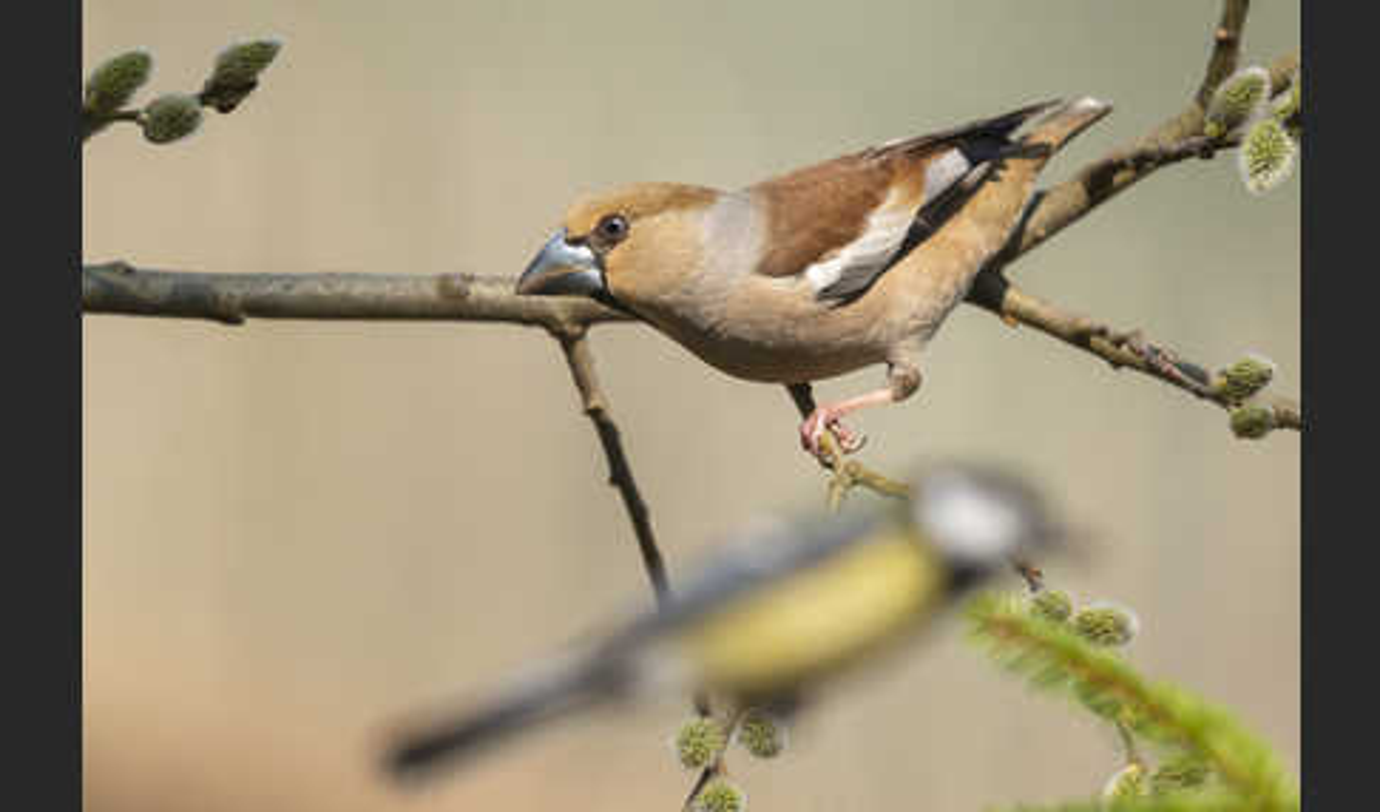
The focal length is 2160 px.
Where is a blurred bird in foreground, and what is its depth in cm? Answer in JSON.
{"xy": [773, 609], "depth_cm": 39.8}
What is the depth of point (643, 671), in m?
0.385
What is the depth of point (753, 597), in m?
0.396
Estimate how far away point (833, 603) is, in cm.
40.0
